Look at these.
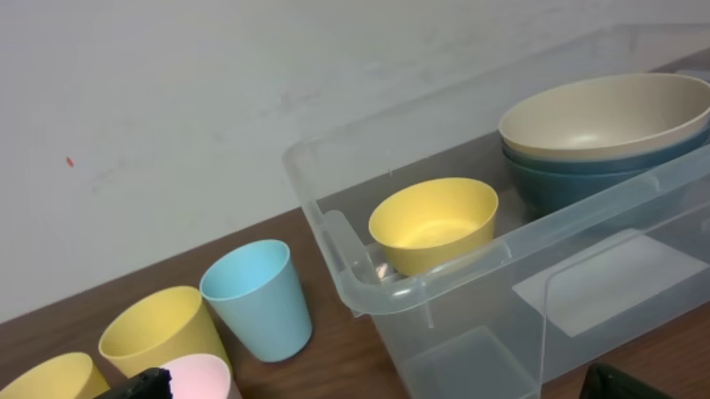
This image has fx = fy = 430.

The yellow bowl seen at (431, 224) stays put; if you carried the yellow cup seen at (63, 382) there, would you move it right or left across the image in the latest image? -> Right.
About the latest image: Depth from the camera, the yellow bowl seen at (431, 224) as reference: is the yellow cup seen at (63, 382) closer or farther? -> Closer.
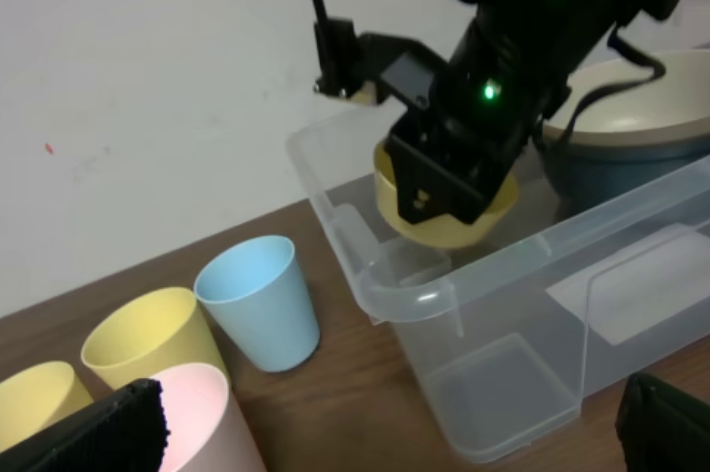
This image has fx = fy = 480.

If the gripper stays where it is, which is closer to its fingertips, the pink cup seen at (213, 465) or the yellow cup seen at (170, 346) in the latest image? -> The pink cup.
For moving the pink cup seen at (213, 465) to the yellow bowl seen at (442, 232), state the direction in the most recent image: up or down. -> Up.
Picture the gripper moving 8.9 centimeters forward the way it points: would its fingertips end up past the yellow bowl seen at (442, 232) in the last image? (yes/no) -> No.
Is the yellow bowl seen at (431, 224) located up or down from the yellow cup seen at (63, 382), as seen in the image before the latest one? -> Up.
